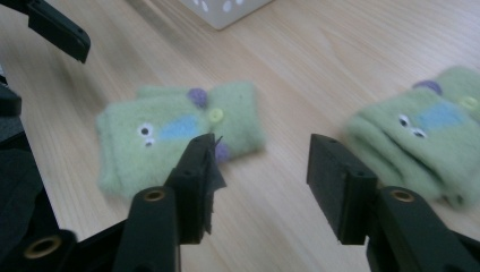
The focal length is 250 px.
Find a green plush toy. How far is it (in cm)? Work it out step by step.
Location: (147, 127)
Opposite edges: (101, 155), (254, 98)
Apparent size = √((254 - 101)² + (155 - 98)²) = 163 px
Real size ≈ 10.9 cm
Depth = focal length · real size / apparent size = 250 · 10.9 / 163 = 16.7 cm
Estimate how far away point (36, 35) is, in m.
0.249
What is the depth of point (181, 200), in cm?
7.1
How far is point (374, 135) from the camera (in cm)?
15.2
